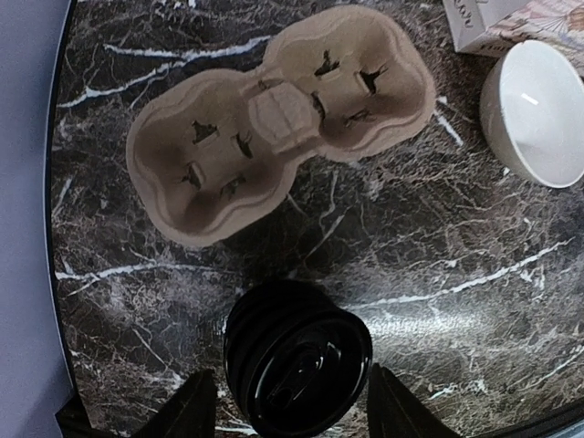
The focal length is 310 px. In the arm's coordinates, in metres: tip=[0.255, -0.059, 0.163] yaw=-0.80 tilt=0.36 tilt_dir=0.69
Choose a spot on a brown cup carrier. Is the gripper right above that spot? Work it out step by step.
Brown cup carrier: pixel (341, 88)
Going straight down, the gripper lands at: (286, 304)
Offset right in the picture: about 0.047 m
Offset up in the picture: about 0.146 m
Picture right, in the arm's axes = (cos(yaw), sin(yaw)) = (cos(-0.80), sin(-0.80)) = (0.697, -0.717)
Picture up, in the arm's axes = (-sin(yaw), cos(yaw)) = (0.717, 0.697)
Move = offset right * picture right + offset up * picture up = 0.047 * (0.697, -0.717) + 0.146 * (0.717, 0.697) = (0.137, 0.068) m
Target = tip + move = (0.255, -0.059) + (0.137, 0.068) = (0.392, 0.009) m
Distance to move = sqrt(0.137^2 + 0.068^2) = 0.153 m
Lined up (within 0.02 m)? 0.153 >= 0.02, so no
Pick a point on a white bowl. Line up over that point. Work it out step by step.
White bowl: pixel (532, 98)
Going straight down, the gripper lands at: (286, 304)
Offset right in the picture: about 0.227 m
Offset up in the picture: about 0.153 m
Picture right, in the arm's axes = (cos(yaw), sin(yaw)) = (cos(-0.80), sin(-0.80)) = (0.697, -0.717)
Picture up, in the arm's axes = (-sin(yaw), cos(yaw)) = (0.717, 0.697)
Move = offset right * picture right + offset up * picture up = 0.227 * (0.697, -0.717) + 0.153 * (0.717, 0.697) = (0.268, -0.056) m
Target = tip + move = (0.255, -0.059) + (0.268, -0.056) = (0.523, -0.115) m
Distance to move = sqrt(0.268^2 + (-0.056)^2) = 0.274 m
Already lined up (within 0.02 m)? 0.274 >= 0.02, so no
